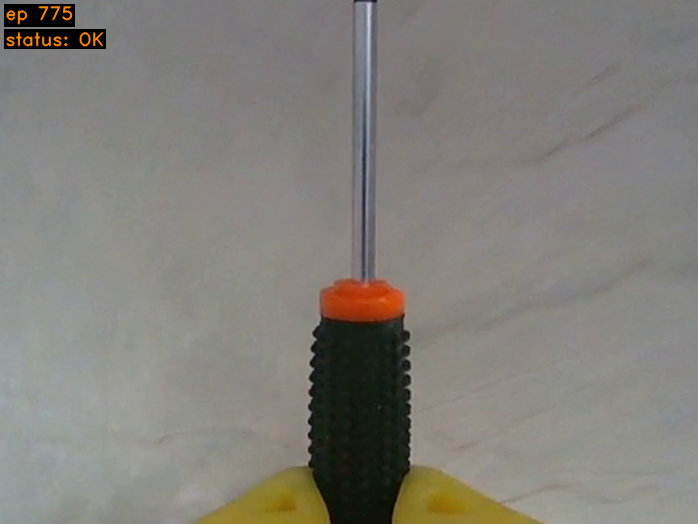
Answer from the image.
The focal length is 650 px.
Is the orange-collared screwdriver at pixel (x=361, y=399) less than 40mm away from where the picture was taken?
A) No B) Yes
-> A)
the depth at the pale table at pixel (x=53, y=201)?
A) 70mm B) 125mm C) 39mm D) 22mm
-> B)
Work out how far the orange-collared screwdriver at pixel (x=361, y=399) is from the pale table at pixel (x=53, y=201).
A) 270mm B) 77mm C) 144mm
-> B)
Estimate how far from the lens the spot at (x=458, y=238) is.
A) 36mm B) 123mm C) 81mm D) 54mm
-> B)
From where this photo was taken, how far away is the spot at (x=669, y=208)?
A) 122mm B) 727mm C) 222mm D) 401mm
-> A)
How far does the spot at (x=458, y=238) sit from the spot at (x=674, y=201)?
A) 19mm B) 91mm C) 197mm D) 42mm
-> D)
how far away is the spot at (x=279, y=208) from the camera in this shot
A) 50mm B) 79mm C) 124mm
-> C)
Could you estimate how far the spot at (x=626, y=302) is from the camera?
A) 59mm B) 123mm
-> B)
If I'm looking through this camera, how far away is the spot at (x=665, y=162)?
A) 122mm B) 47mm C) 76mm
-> A)
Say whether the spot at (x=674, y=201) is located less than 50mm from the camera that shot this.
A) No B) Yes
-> A)
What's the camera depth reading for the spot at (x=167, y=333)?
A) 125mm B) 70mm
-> A)
